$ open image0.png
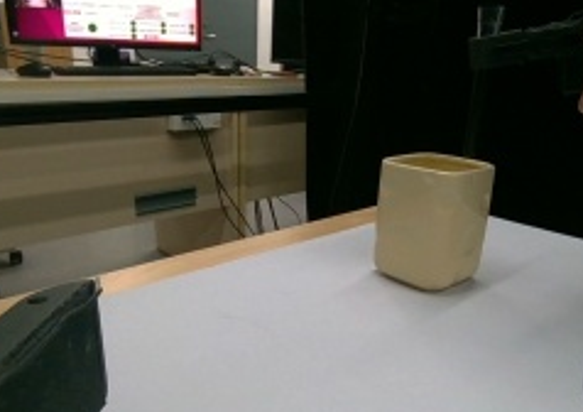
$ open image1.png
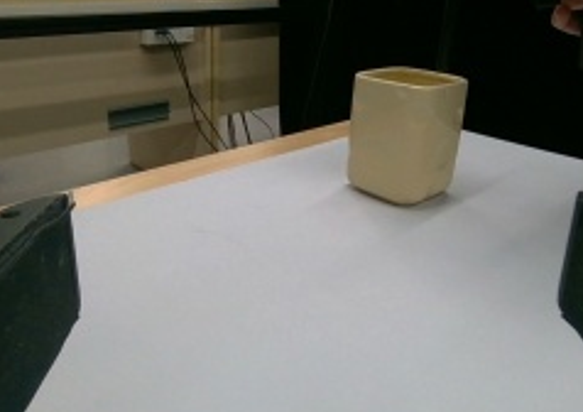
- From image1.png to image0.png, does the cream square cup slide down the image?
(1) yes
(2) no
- (1)
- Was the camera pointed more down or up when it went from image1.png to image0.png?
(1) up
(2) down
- (1)
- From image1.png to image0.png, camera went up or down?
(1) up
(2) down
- (1)
